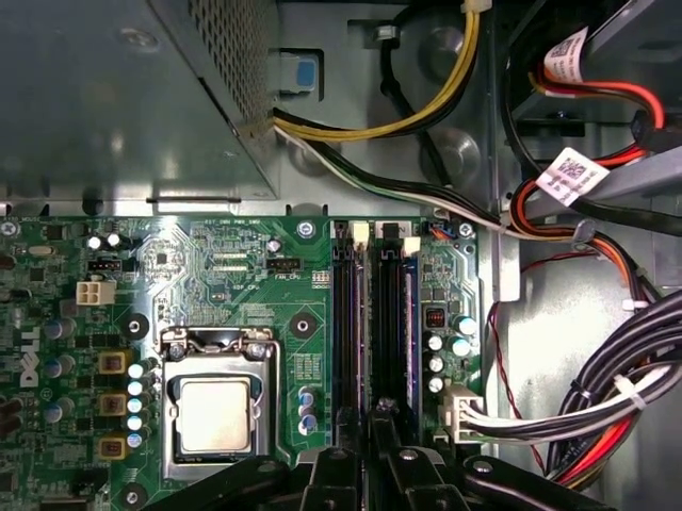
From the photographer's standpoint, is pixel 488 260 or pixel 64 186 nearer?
pixel 64 186

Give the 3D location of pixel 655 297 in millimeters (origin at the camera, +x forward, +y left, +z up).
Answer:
(157, -119, -14)

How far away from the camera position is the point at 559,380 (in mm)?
210

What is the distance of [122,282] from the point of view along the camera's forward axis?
0.621 feet

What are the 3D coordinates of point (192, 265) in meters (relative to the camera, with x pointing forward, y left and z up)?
(0.190, 0.066, -0.002)

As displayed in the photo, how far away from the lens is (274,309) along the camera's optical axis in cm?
19.1

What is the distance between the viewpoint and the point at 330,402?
189mm

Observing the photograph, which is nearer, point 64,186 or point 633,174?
point 633,174

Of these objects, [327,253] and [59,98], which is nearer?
[59,98]

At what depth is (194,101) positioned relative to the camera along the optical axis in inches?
3.42

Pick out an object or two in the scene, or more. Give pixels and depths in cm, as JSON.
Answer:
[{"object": "green motherboard", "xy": [236, 289], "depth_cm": 19.1}, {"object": "processor", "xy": [214, 413], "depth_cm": 18.2}, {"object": "power supply box", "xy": [118, 96], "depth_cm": 8.5}]

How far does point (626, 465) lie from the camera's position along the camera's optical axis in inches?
8.30

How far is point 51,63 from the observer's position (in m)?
0.071

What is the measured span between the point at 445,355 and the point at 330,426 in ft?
0.197

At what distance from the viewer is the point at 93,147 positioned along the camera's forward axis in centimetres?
11.8

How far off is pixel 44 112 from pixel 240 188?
87 mm

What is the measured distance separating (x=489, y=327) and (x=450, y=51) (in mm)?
137

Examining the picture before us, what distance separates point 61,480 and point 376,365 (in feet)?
0.489
